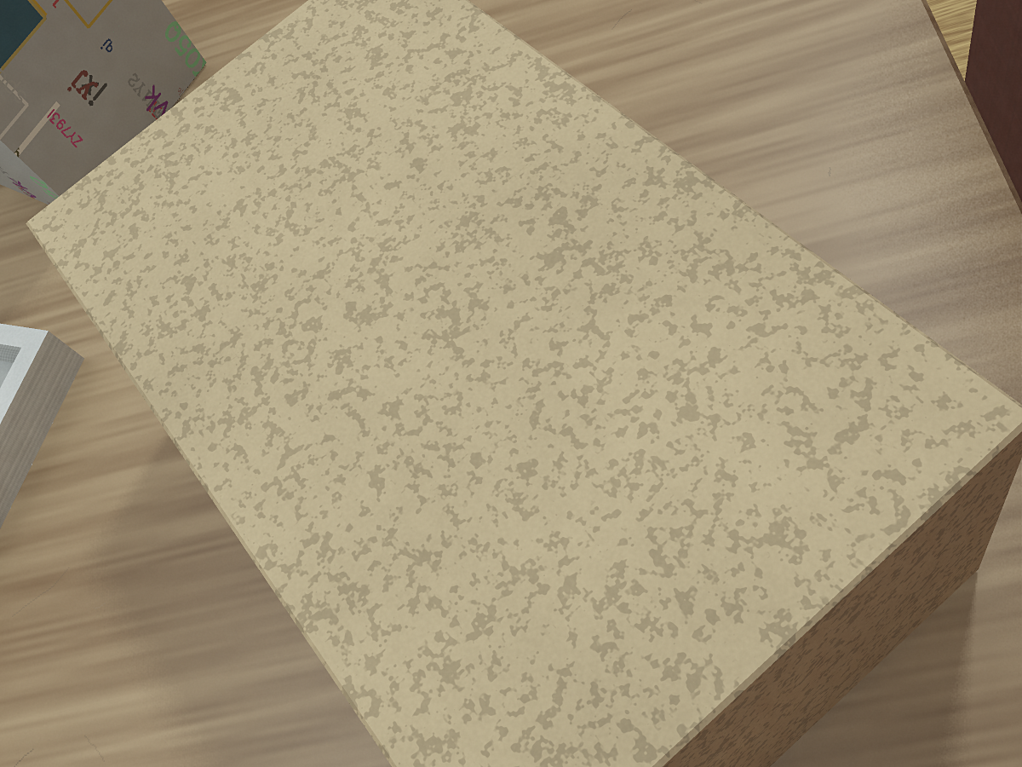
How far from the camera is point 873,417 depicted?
16.0 cm

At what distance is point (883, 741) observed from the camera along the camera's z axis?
0.689 ft

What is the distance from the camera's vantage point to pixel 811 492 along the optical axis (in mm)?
158

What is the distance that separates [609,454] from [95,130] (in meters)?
0.244

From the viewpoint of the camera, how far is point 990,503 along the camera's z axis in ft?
0.581

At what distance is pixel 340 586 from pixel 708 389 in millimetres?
69

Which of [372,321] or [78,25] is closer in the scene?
[372,321]

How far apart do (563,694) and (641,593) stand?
1.9 cm

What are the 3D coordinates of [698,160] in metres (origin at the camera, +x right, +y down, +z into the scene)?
(0.052, -0.062, 0.289)

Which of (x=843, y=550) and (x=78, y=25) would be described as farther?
(x=78, y=25)

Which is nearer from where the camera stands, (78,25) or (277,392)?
(277,392)

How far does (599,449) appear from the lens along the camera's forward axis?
171mm

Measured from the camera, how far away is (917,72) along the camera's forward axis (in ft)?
0.926

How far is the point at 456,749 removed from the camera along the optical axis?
155mm

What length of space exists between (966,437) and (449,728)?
89 millimetres

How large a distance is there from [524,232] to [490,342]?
0.024 m

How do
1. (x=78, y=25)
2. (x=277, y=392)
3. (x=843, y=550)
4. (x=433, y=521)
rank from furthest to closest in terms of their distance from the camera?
(x=78, y=25) > (x=277, y=392) > (x=433, y=521) > (x=843, y=550)

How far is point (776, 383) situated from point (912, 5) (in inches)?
7.06

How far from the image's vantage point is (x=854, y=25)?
0.296 meters

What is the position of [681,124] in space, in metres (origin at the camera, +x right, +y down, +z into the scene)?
(0.049, -0.074, 0.296)

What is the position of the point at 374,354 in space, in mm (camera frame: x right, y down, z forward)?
(-25, -5, 192)

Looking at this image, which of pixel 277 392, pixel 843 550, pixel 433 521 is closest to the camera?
pixel 843 550

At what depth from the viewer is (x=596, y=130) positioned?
0.662 feet
